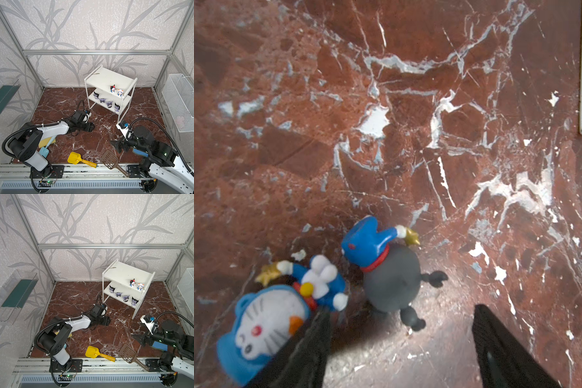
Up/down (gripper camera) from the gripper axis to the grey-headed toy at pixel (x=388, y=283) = up
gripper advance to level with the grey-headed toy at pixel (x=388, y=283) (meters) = 0.007
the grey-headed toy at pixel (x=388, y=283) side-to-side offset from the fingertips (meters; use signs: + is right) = -0.005
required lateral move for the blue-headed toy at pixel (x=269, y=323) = left
